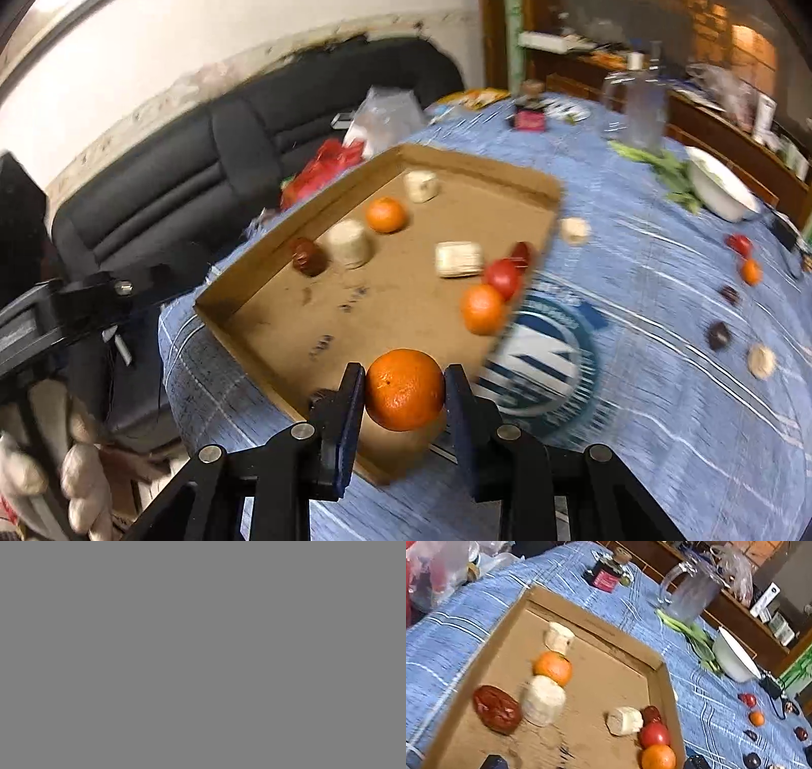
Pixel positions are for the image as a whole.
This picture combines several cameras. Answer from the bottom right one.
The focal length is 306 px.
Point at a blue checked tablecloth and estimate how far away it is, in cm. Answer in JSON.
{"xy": [409, 692], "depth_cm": 19.7}
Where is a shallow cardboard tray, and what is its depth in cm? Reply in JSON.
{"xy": [592, 662], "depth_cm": 37.7}
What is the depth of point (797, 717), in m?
0.803
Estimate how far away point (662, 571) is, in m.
1.172
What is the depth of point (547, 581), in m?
0.443
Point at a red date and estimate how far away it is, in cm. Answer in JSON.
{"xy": [497, 709], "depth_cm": 21.7}
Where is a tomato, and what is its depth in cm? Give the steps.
Pixel: (655, 735)
Edge pixels: (638, 737), (668, 732)
Apparent size = √((668 - 638)² + (737 - 732)²) = 30 px
Physical size ≈ 3.2 cm
Depth = focal length × physical size / apparent size = 306 × 3.2 / 30 = 32.6 cm
